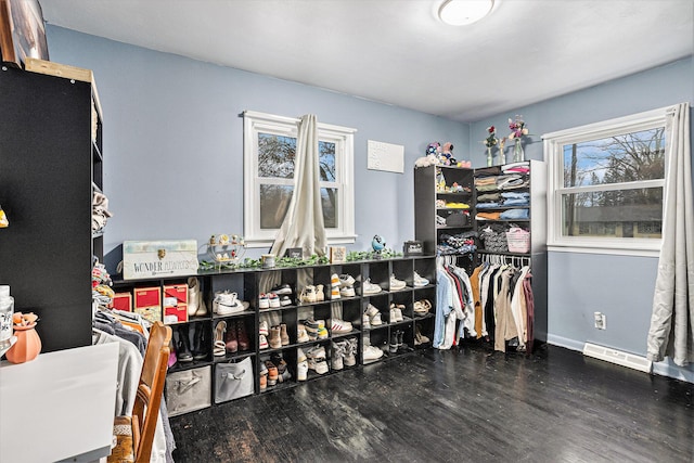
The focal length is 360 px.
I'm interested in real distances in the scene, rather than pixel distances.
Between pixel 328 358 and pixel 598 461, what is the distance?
189 cm

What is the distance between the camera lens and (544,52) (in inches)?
105

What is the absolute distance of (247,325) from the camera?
277 cm

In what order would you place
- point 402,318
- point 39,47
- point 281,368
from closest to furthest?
point 39,47 < point 281,368 < point 402,318

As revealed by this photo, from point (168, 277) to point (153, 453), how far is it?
3.87ft

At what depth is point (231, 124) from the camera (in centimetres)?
293

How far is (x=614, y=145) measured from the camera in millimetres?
3355

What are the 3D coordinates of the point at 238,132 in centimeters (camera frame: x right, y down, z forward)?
(-90, -81, 296)

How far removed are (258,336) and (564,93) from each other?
11.9ft

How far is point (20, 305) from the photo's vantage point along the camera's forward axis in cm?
130

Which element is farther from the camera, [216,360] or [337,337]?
[337,337]

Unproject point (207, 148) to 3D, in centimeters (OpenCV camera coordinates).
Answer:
(-110, -66, 283)

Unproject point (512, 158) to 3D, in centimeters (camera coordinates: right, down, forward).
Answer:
(186, -82, 404)

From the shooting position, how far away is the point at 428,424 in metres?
2.25

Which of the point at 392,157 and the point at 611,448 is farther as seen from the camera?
the point at 392,157

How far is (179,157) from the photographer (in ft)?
8.91

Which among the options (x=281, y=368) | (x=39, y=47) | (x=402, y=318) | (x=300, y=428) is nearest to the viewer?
(x=39, y=47)

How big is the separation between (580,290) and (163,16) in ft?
13.5

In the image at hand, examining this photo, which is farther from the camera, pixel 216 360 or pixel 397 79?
pixel 397 79

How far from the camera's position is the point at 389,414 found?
7.78ft

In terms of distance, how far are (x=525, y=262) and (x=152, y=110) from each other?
147 inches

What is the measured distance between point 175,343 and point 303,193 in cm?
153

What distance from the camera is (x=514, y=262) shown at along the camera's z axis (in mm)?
3898
